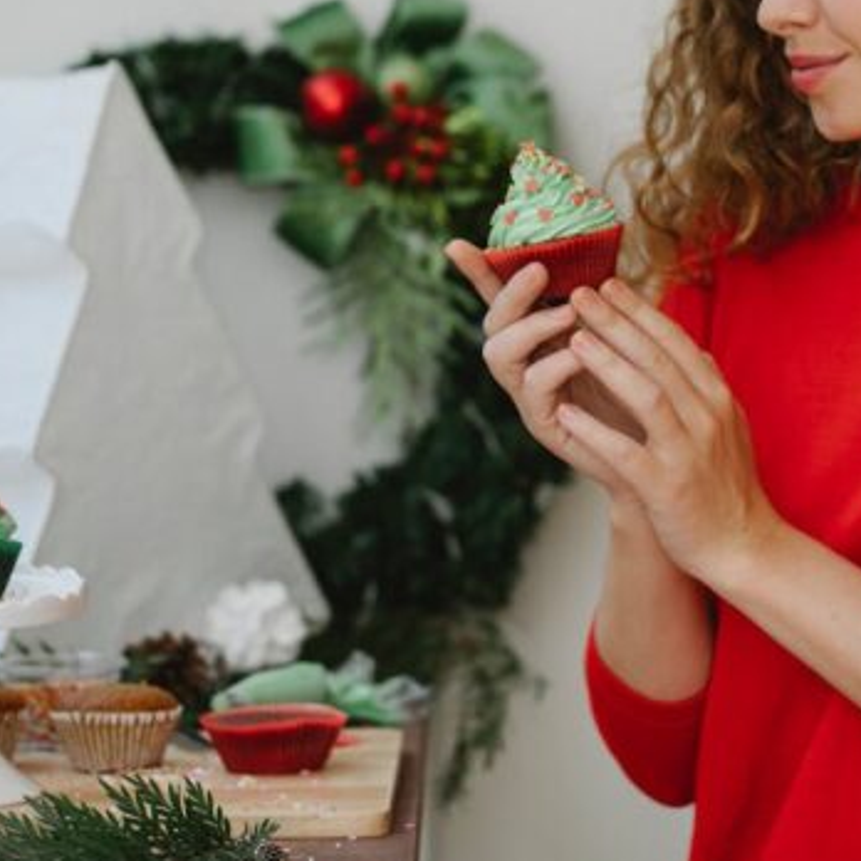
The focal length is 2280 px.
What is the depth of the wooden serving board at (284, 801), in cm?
186.4
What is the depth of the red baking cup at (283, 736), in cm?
190.8
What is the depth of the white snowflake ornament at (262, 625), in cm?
240.4
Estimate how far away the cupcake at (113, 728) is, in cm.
190.6
